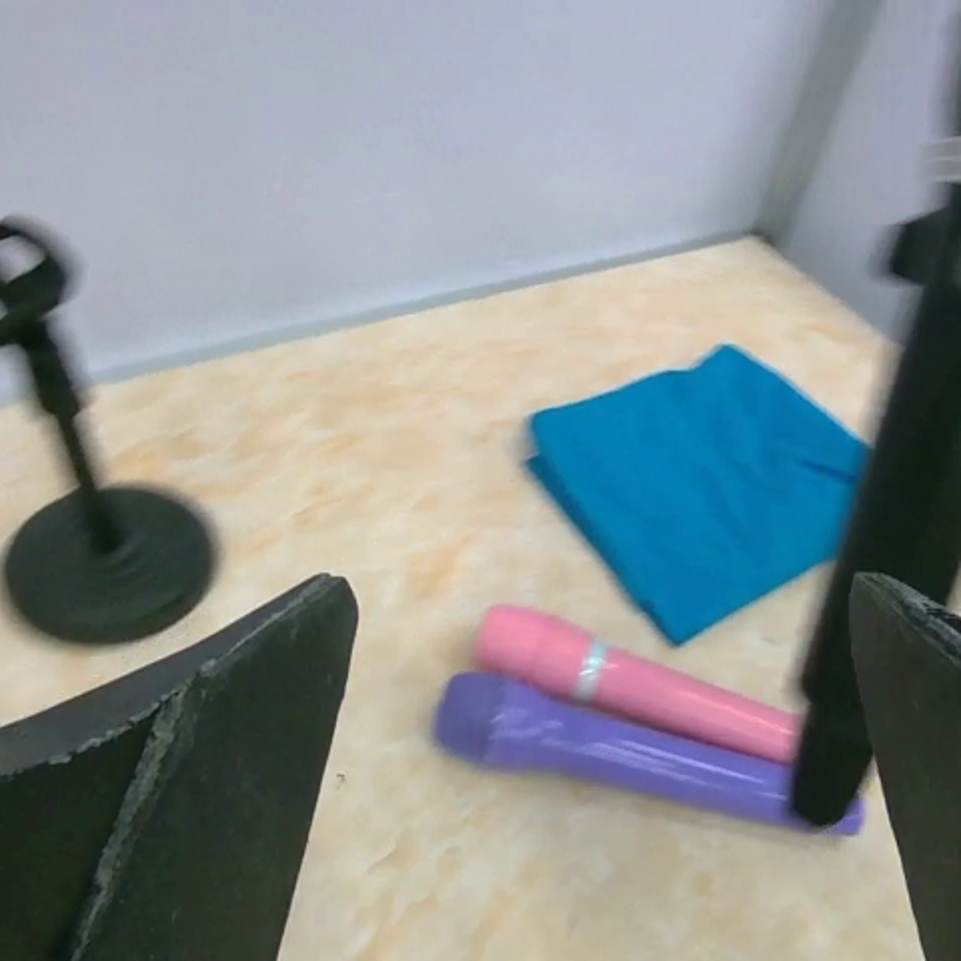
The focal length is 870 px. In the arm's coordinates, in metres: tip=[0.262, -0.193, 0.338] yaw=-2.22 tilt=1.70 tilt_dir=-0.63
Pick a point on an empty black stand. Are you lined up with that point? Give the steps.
Empty black stand: pixel (101, 541)
Spot straight below the gripper: below the picture
Error right in the picture ~ -0.232 m
Error up in the picture ~ 0.232 m
Picture right, in the arm's axes = (cos(yaw), sin(yaw)) = (cos(-2.22), sin(-2.22)) = (-0.605, -0.797)
Picture up, in the arm's axes = (-sin(yaw), cos(yaw)) = (0.797, -0.605)
Move = error right * picture right + error up * picture up = -0.232 * (-0.605, -0.797) + 0.232 * (0.797, -0.605) = (0.325, 0.045) m
Target = tip + move = (0.262, -0.193) + (0.325, 0.045) = (0.587, -0.148) m
Length of the move = sqrt(0.325**2 + 0.045**2) = 0.328 m
Lined up (within 0.02 m)? 0.328 >= 0.02, so no
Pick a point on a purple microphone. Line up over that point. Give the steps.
Purple microphone: pixel (617, 745)
Spot straight below the gripper: below the picture
Error right in the picture ~ 0.062 m
Error up in the picture ~ 0.142 m
Picture right, in the arm's axes = (cos(yaw), sin(yaw)) = (cos(-2.22), sin(-2.22)) = (-0.605, -0.797)
Picture up, in the arm's axes = (-sin(yaw), cos(yaw)) = (0.797, -0.605)
Move = error right * picture right + error up * picture up = 0.062 * (-0.605, -0.797) + 0.142 * (0.797, -0.605) = (0.076, -0.135) m
Target = tip + move = (0.262, -0.193) + (0.076, -0.135) = (0.338, -0.328) m
Length of the move = sqrt(0.076**2 + (-0.135)**2) = 0.155 m
Lined up before the move (within 0.02 m)? 0.155 >= 0.02, so no
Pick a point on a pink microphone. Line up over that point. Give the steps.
Pink microphone: pixel (637, 681)
Spot straight below the gripper: below the picture
Error right in the picture ~ 0.074 m
Error up in the picture ~ 0.183 m
Picture right, in the arm's axes = (cos(yaw), sin(yaw)) = (cos(-2.22), sin(-2.22)) = (-0.605, -0.797)
Picture up, in the arm's axes = (-sin(yaw), cos(yaw)) = (0.797, -0.605)
Move = error right * picture right + error up * picture up = 0.074 * (-0.605, -0.797) + 0.183 * (0.797, -0.605) = (0.101, -0.170) m
Target = tip + move = (0.262, -0.193) + (0.101, -0.170) = (0.363, -0.363) m
Length of the move = sqrt(0.101**2 + (-0.170)**2) = 0.198 m
Lined up before the move (within 0.02 m)? 0.198 >= 0.02, so no
